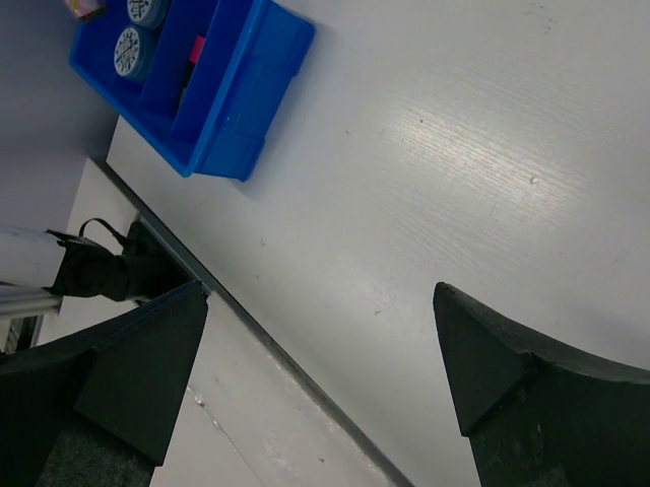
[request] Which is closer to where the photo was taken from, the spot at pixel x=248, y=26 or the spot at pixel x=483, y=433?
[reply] The spot at pixel x=483, y=433.
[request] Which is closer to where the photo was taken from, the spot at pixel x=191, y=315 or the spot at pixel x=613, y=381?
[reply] The spot at pixel x=613, y=381.
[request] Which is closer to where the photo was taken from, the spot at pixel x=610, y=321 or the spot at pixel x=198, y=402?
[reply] The spot at pixel x=610, y=321.
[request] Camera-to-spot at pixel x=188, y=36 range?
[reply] 19.5 inches.
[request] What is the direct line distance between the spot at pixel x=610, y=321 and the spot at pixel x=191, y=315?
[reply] 11.0 inches.
